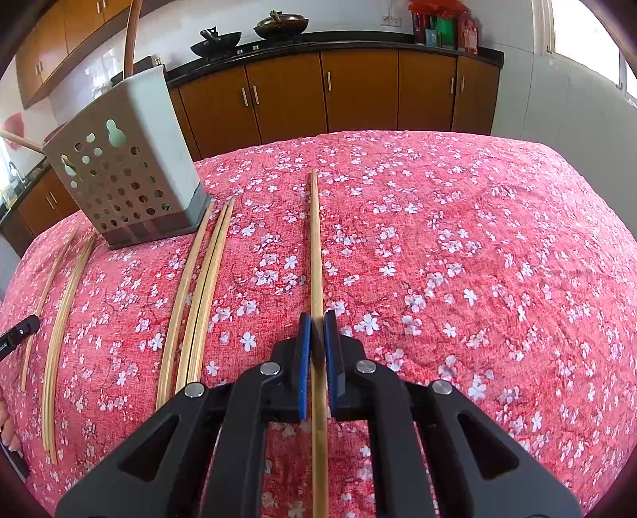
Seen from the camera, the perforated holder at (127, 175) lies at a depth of 14 cm.
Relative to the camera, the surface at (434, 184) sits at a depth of 21 cm.
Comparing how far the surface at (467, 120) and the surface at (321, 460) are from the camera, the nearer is the surface at (321, 460).
